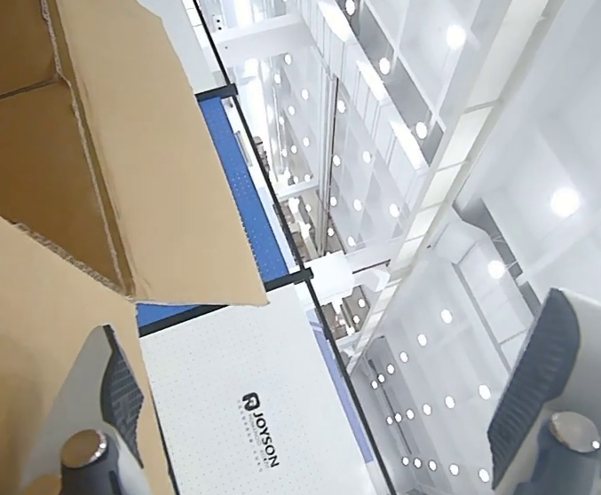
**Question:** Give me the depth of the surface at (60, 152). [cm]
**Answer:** about 26.4 centimetres

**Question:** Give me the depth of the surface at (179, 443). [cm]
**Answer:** about 210.0 centimetres

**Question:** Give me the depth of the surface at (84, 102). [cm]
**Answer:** about 27.7 centimetres

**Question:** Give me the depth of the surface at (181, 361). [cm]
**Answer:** about 226.6 centimetres

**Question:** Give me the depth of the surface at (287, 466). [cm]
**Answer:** about 203.4 centimetres

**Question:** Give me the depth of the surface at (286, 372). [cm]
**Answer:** about 222.3 centimetres

